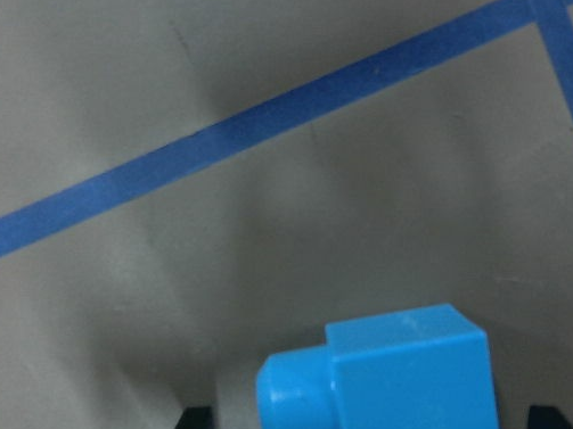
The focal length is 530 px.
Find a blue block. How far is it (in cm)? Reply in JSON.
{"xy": [394, 396], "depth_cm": 12.6}
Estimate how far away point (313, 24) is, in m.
0.15
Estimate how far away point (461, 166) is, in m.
0.16
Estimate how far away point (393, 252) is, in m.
0.16
